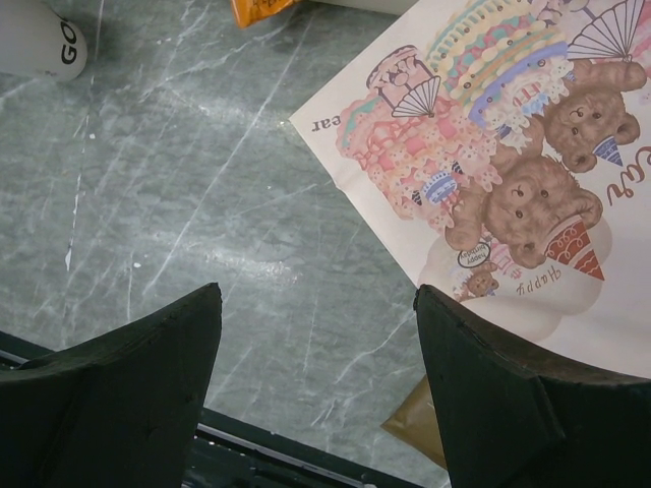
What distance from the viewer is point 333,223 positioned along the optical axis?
0.38 m

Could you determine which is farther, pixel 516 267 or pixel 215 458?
pixel 215 458

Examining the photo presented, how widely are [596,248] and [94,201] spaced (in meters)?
0.46

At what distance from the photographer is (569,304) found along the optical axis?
22.6cm

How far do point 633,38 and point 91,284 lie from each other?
20.19 inches

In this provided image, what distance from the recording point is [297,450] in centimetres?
42.2

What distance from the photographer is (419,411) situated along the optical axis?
355 millimetres

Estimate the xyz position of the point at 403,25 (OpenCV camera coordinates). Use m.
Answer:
(0.043, -0.131, 0.241)

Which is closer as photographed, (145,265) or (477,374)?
(477,374)

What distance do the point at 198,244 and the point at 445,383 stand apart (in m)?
0.34

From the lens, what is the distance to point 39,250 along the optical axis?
0.45 m

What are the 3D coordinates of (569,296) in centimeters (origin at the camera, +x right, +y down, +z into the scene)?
(13.4, 3.1, 22.6)

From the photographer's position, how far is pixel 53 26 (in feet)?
1.18

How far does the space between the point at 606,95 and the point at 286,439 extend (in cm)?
40.9

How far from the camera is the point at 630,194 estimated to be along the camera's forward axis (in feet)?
0.72

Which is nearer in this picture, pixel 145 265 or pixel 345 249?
pixel 345 249

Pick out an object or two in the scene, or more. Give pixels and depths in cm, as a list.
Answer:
- teddy-bear box (509,173): 23.1 cm

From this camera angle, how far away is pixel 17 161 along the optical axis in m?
0.44
